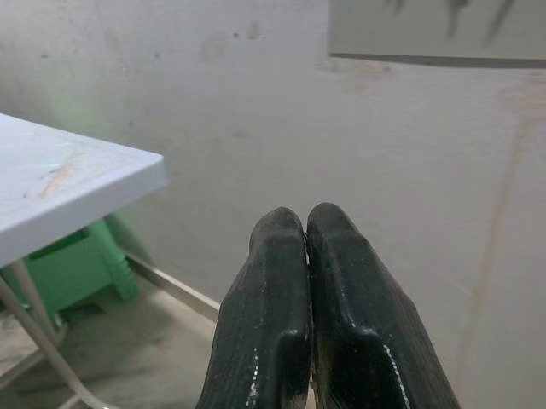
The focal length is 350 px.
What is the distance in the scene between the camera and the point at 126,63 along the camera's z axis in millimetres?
831

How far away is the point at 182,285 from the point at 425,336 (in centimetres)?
110.7

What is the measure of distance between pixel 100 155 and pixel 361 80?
1.391ft

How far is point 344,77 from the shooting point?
1.663 ft

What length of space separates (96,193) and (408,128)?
1.419 ft

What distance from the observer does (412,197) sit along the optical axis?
52.1cm

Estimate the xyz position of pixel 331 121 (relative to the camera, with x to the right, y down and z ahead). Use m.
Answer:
(0.092, -0.127, 0.550)

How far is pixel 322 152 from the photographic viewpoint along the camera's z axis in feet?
1.918

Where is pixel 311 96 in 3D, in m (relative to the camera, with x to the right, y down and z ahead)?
(0.061, -0.167, 0.553)

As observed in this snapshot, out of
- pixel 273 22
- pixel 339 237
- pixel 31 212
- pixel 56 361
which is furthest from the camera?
pixel 56 361

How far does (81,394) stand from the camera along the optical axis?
0.801 metres

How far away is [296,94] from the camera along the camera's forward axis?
568 millimetres

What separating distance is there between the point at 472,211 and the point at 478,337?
8.63 inches

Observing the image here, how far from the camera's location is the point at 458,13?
0.392m

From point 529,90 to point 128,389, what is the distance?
1037mm

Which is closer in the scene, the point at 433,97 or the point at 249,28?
the point at 433,97

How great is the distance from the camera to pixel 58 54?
974mm

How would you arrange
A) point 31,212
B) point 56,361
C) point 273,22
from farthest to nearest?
point 56,361, point 273,22, point 31,212

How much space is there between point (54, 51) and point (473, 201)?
3.666 ft

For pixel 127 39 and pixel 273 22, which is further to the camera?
pixel 127 39

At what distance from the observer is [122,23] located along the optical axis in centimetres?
79.1

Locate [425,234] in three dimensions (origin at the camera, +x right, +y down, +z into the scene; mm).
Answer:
(233, 51, 531)

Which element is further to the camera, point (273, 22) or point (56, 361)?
point (56, 361)
